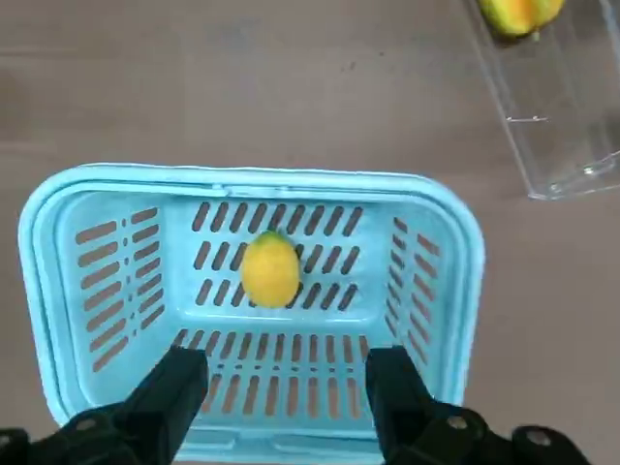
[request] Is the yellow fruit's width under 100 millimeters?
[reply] yes
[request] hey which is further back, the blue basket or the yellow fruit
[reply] yellow fruit
